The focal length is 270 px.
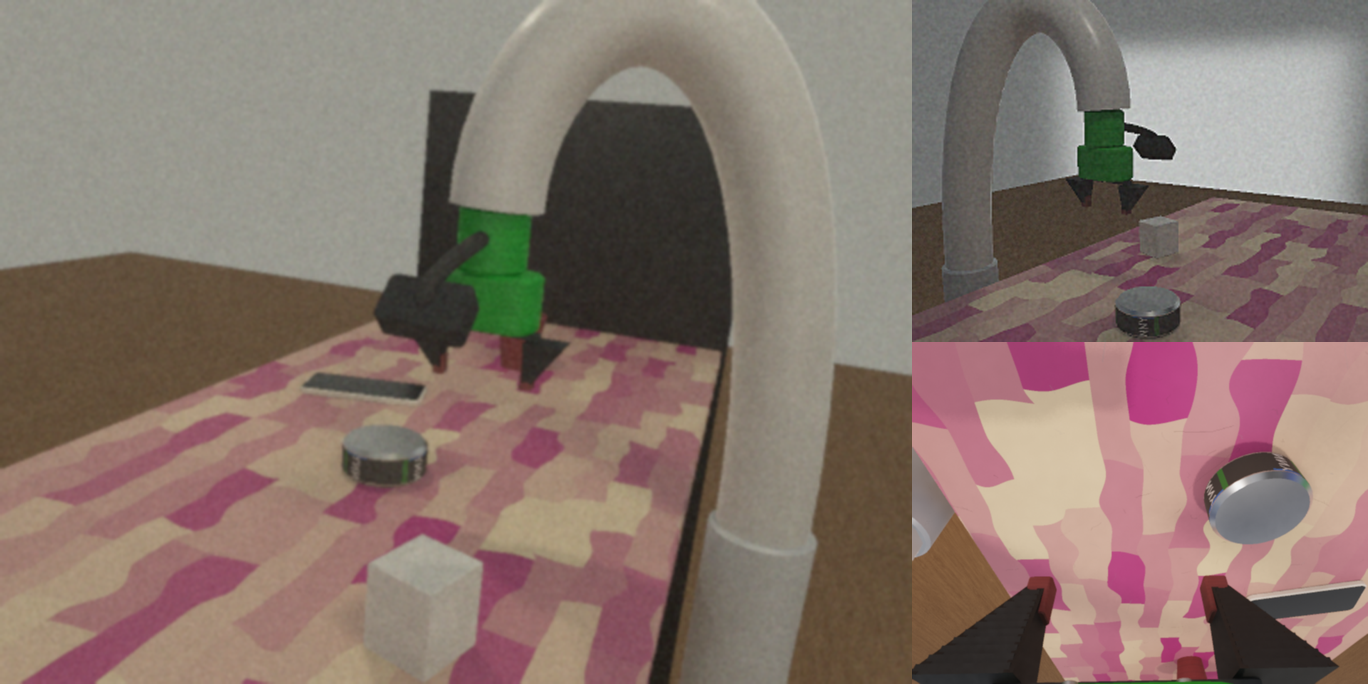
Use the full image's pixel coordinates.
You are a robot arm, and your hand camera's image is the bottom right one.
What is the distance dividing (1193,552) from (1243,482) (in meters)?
0.133

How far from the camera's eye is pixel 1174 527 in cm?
29.2

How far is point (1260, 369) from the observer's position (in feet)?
0.610

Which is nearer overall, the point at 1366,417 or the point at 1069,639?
the point at 1366,417

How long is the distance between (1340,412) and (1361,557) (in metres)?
0.217

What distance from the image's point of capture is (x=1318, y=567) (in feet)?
1.138

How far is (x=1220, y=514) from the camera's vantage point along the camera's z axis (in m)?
0.231

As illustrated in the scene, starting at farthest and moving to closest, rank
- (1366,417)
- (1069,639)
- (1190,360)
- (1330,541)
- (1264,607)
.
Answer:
(1069,639) > (1264,607) > (1330,541) > (1366,417) > (1190,360)

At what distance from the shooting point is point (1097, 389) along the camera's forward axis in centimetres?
19.3

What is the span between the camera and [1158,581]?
364mm

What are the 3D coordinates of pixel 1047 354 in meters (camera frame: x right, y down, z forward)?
(-0.060, -0.103, 0.178)

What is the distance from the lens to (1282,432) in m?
0.218

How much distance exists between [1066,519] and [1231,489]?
0.534 ft

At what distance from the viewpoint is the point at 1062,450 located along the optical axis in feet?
0.743

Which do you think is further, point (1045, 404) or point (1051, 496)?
point (1051, 496)

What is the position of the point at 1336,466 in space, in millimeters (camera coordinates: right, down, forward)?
(173, -41, 242)

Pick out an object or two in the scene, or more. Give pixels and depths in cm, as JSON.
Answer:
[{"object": "phone", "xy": [1310, 599], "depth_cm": 38.6}, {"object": "can", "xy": [1257, 498], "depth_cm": 21.9}, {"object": "cup", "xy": [1190, 668], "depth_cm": 53.4}]

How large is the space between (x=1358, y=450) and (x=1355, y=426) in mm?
26
